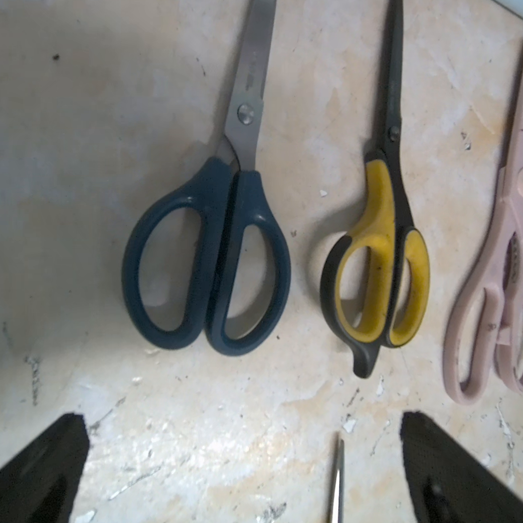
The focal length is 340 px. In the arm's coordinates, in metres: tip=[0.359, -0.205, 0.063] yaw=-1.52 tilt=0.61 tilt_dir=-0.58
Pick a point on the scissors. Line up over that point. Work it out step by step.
Scissors: at (223, 194)
Going straight down, the gripper lands at: (209, 370)
Gap right in the picture: about 0.002 m
Gap up in the picture: about 0.066 m
Picture right, in the arm's axes = (cos(yaw), sin(yaw)) = (cos(-1.52), sin(-1.52)) = (0.051, -0.999)
Picture up, in the arm's axes = (-sin(yaw), cos(yaw)) = (0.999, 0.051)
Move = gap right * picture right + gap up * picture up = 0.002 * (0.051, -0.999) + 0.066 * (0.999, 0.051) = (0.066, 0.001) m
Target = tip + move = (0.359, -0.205) + (0.066, 0.001) = (0.425, -0.204) m
Distance to move = sqrt(0.066^2 + 0.001^2) = 0.066 m
Already lined up (within 0.02 m)? 0.066 >= 0.02, so no
